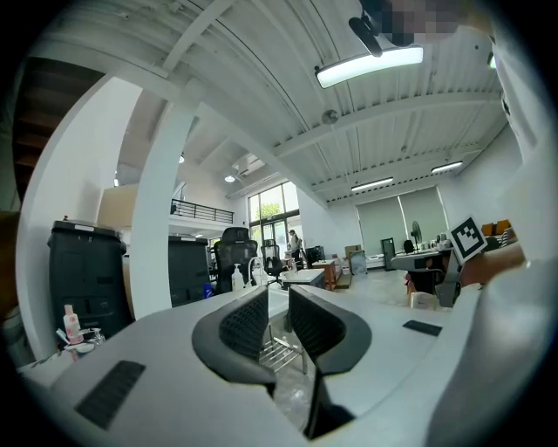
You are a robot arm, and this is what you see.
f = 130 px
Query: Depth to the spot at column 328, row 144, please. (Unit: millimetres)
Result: About 2155 millimetres
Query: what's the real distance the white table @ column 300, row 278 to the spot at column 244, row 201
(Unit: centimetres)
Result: About 717 centimetres
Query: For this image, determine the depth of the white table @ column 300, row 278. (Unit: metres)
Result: About 1.59 metres
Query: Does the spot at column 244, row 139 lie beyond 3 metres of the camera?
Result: No
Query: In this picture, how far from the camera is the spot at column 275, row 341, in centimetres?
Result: About 109 centimetres
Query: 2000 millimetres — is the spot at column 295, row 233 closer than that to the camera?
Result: No
